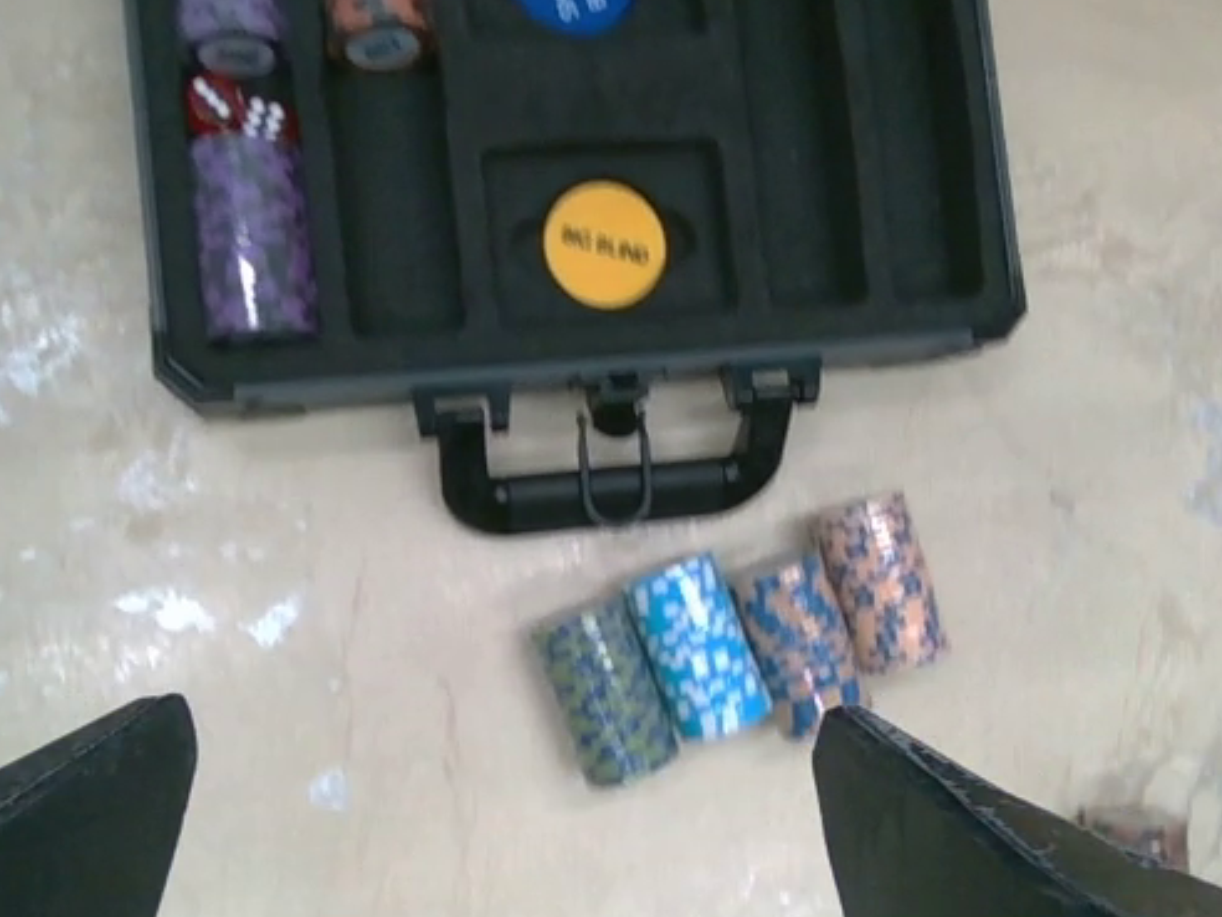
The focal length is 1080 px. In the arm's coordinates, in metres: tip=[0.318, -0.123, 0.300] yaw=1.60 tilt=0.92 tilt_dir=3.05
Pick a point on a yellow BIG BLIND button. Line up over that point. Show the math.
Yellow BIG BLIND button: pixel (604, 237)
Spot straight below the gripper: (416, 654)
Offset right in the image ≈ 0.067 m
Offset up in the image ≈ 0.161 m
Image right, in the arm's axes = (cos(yaw), sin(yaw)) = (cos(1.60), sin(1.60)) = (-0.029, 1.000)
Image up, in the arm's axes = (-sin(yaw), cos(yaw)) = (-1.000, -0.029)
Move = offset right × image right + offset up × image up = 0.067 × (-0.029, 1.000) + 0.161 × (-1.000, -0.029) = (-0.163, 0.062) m
Goal = tip + move = (0.318, -0.123) + (-0.163, 0.062) = (0.155, -0.061) m
Length of the move = √((-0.163)² + 0.062²) = 0.174 m
Lined up already (within 0.02 m)? 0.174 ≥ 0.02, so no
